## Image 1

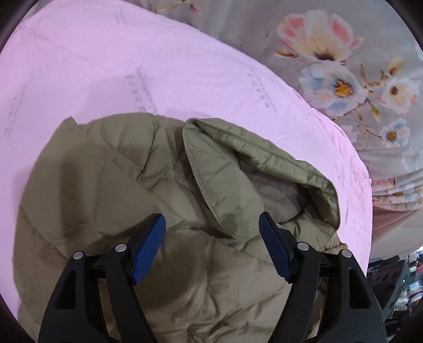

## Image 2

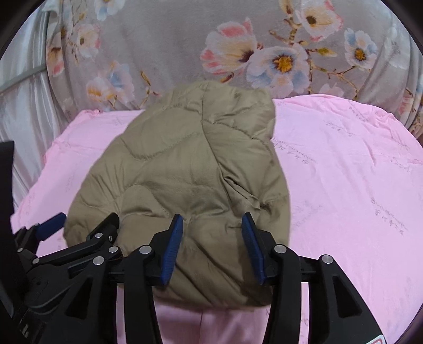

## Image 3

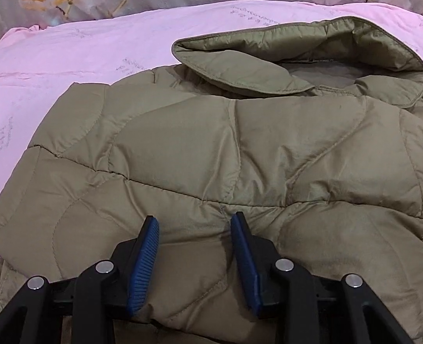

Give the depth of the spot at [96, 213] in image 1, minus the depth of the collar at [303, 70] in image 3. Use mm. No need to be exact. -129
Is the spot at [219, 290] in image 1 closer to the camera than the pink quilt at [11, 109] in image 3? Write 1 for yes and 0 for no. 1
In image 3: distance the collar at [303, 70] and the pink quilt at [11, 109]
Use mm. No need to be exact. 418
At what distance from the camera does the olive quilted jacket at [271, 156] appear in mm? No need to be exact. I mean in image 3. 122
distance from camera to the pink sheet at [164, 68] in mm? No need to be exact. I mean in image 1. 215
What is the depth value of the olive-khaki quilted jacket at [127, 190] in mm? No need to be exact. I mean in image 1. 108
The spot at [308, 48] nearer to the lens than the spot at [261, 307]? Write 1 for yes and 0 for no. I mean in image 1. 0
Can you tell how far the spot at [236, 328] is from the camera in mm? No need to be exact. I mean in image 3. 80
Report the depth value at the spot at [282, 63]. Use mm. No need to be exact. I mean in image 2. 390
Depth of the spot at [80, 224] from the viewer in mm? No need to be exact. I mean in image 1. 84
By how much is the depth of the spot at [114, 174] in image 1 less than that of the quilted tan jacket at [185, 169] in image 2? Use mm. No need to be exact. 39
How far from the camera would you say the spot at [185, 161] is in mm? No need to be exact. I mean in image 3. 130
